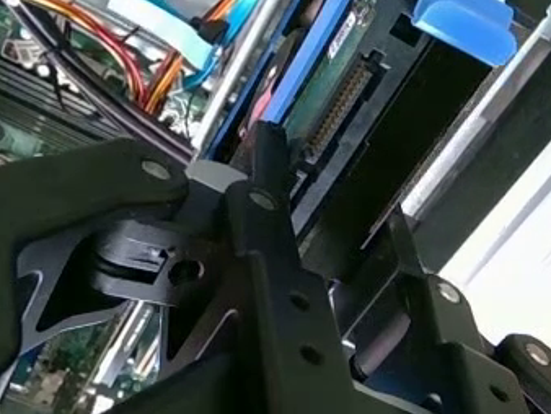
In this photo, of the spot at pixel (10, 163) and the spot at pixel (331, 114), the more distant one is the spot at pixel (331, 114).
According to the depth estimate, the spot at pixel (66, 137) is 0.386 m from the camera.
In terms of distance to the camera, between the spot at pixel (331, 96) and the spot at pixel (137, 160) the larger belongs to the spot at pixel (331, 96).
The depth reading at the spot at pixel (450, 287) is 0.128 m.
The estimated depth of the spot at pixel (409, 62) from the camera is 0.125 m.
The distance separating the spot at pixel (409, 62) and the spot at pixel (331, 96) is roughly 0.019 m.
